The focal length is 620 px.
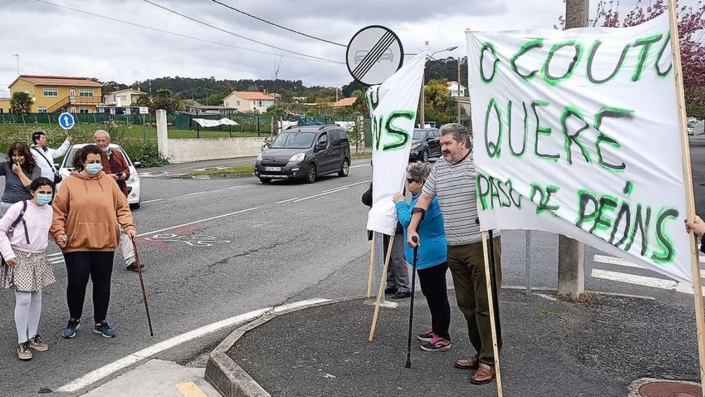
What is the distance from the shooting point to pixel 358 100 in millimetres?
67964

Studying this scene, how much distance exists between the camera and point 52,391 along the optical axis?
14.8 feet

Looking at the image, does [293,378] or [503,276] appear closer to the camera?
[293,378]

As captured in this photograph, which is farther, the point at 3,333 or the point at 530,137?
the point at 3,333

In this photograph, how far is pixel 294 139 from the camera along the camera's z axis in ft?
68.9

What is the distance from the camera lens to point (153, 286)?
7.42 metres

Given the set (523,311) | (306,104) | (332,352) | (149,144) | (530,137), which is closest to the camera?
(530,137)

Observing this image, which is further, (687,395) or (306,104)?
(306,104)

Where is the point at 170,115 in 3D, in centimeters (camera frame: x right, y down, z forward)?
(-1108, -505, 3725)

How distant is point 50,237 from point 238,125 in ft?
107

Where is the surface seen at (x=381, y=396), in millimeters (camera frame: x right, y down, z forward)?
(198, 1358, 4224)

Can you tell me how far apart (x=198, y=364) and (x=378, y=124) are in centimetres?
268

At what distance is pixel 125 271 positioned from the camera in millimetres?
8042

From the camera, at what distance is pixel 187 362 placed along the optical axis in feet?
16.8

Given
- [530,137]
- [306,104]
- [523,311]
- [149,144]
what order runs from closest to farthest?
[530,137], [523,311], [149,144], [306,104]

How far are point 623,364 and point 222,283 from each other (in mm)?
4677

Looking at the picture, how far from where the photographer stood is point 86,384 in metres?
4.64

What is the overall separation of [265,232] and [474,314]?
22.7ft

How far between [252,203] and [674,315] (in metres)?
10.5

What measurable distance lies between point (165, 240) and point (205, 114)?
27880 millimetres

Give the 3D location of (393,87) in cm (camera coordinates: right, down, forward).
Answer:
(38, -103, 571)

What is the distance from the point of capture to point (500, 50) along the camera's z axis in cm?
432

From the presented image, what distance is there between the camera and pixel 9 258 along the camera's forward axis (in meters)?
5.03
